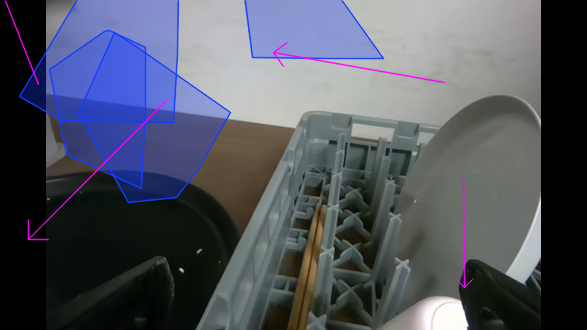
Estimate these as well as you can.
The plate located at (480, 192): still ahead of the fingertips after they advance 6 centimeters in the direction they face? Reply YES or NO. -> YES
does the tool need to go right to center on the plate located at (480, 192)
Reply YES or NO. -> YES
